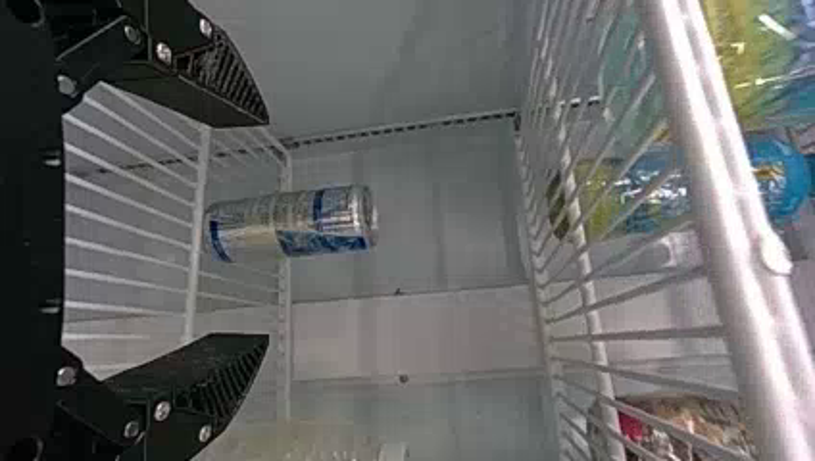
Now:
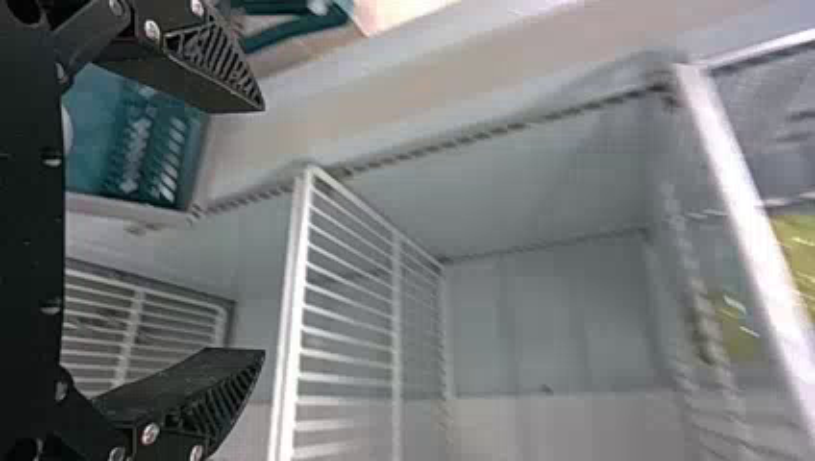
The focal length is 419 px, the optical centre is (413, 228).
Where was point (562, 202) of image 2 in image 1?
[425, 57]
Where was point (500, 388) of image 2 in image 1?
[346, 293]
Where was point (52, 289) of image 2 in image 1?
on the gripper
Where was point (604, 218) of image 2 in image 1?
[473, 91]
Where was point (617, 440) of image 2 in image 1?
[466, 340]
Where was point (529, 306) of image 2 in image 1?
[386, 201]
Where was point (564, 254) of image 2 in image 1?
[428, 144]
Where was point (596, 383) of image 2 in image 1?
[451, 283]
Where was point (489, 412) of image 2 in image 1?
[330, 318]
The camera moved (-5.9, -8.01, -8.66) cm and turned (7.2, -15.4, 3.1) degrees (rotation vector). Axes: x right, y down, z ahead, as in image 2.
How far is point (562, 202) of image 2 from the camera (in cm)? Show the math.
In image 1: (425, 57)
Lens distortion: small
Corrected for the turn = (425, 57) rotated by (-7.2, 15.4, -3.1) degrees = (530, 107)
Shift in y = 107 − 202 = -95 px
Pixels from centre = 107 − 228 = -121 px
Depth = (focal length × move down − pixels from centre × move ahead) / shift = (419 × (-8.01) − (-121) × (-8.66)) / (-95) = (-3356.19 − 1047.86) / (-95) = -4404.05 / (-95) = 46.4 cm
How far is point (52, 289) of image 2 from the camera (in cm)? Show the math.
In image 1: it moves with the camera, so can't triangulate
Estimated depth ≈ 8.4 cm
